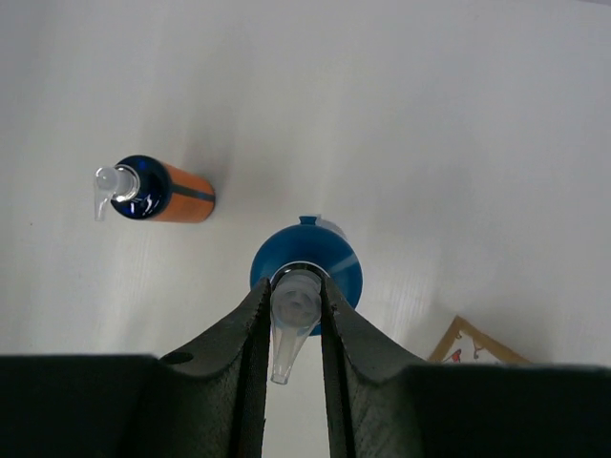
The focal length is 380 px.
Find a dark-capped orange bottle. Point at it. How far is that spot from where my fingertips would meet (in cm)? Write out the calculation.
Where the fingertips would meet: at (296, 283), depth ≈ 14.9 cm
Dark-capped orange bottle: at (145, 188), depth ≈ 30.3 cm
Ahead = object depth − fingertip depth = 30.3 − 14.9 = 15.4 cm
Right of the fingertips ≈ -12.6 cm
Down from the fingertips ≈ -5.6 cm
Straight-line distance = √(ahead² + right² + down²) = √(15.4² + (-12.6)² + (-5.6)²) = 20.7 cm
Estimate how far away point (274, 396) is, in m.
0.430
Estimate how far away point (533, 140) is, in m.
0.421
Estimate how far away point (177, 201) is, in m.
0.338
